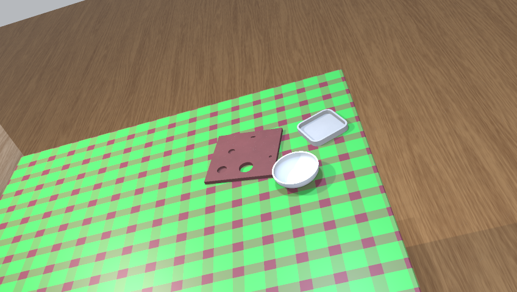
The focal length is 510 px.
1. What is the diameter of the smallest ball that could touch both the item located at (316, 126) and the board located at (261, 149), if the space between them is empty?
3.8 cm
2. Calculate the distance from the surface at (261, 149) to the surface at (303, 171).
13.4 cm
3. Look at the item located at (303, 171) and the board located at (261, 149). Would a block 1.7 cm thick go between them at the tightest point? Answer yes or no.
no
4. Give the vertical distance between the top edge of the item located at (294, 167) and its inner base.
2.6 cm
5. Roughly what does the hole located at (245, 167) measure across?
3.3 cm
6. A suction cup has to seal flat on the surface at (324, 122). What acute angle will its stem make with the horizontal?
90 deg
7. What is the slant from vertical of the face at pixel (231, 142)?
90 deg
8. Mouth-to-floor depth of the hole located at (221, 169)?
0.6 cm
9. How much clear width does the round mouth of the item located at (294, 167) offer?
9.3 cm
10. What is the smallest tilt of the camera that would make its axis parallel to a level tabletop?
37 deg
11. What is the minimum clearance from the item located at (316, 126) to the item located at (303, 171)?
5.1 cm
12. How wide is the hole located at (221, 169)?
2.3 cm
